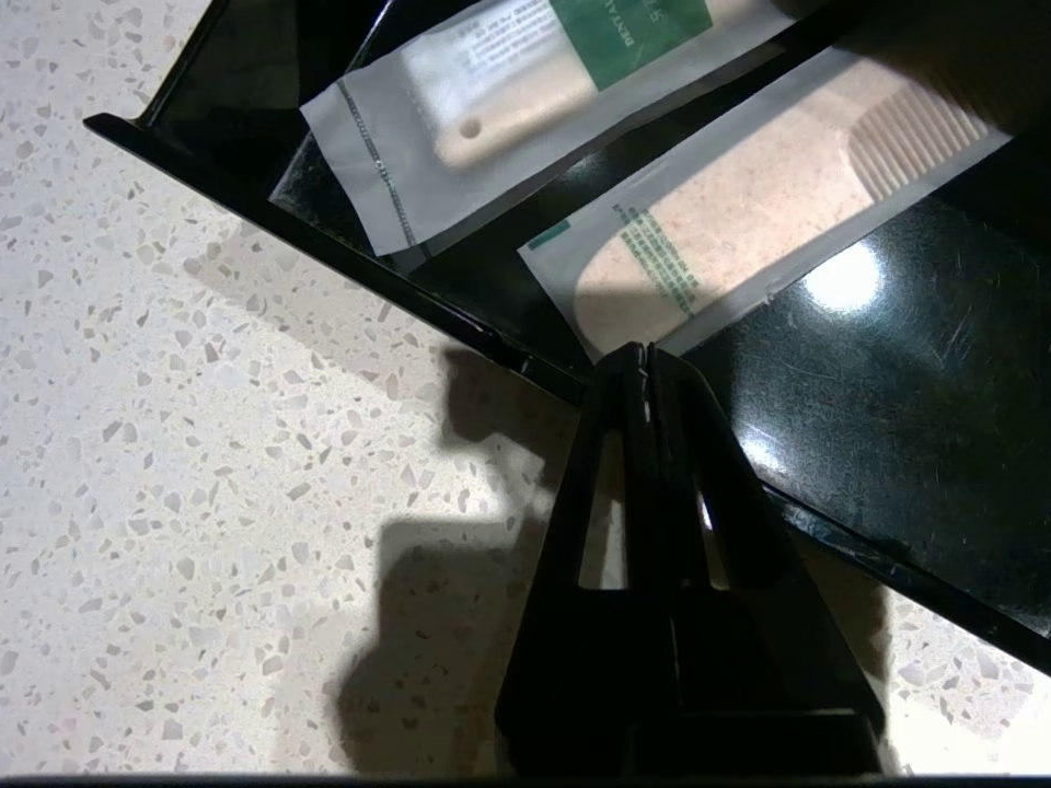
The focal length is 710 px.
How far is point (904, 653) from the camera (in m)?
0.16
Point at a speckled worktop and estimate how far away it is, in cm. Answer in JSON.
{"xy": [107, 439], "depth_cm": 17.3}
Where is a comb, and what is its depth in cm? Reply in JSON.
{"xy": [764, 207], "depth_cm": 14.2}
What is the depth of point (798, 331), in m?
0.16
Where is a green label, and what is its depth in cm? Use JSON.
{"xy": [632, 33], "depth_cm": 14.4}
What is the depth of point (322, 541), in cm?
16.7
